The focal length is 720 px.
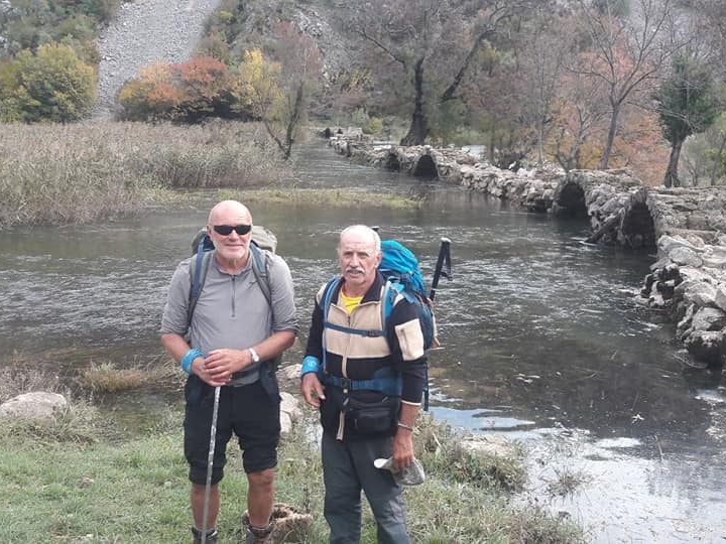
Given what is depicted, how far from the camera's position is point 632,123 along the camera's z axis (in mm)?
25934

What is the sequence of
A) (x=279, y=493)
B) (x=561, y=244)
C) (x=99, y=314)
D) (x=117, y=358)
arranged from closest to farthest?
(x=279, y=493) < (x=117, y=358) < (x=99, y=314) < (x=561, y=244)

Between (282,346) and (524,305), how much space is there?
7158 mm

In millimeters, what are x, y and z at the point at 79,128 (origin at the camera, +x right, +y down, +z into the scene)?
(-9556, -4840, 24483)

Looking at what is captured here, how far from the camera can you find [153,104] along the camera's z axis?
41.7m

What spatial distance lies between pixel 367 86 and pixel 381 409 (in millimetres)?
50380

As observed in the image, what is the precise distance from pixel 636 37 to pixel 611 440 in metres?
17.0

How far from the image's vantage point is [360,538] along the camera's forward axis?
335 centimetres

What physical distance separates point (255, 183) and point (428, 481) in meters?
18.0

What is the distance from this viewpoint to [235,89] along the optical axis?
37.5 m

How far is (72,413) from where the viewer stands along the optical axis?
525 cm

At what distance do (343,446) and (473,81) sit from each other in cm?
3282

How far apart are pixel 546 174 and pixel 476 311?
13.3 meters

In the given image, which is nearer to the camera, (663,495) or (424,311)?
(424,311)

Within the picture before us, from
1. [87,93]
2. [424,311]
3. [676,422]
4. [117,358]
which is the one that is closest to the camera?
[424,311]

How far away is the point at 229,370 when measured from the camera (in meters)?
3.01

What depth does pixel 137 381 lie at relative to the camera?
6.44 m

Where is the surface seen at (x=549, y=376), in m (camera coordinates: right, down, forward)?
(1.87, 1.05, 7.19)

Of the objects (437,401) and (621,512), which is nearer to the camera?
(621,512)

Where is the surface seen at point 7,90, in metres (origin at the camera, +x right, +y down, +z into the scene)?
(-20.63, -10.57, 42.32)

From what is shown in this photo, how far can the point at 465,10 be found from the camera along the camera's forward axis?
37.4 metres

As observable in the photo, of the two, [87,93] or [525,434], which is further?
[87,93]

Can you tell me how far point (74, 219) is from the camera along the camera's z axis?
48.2 ft
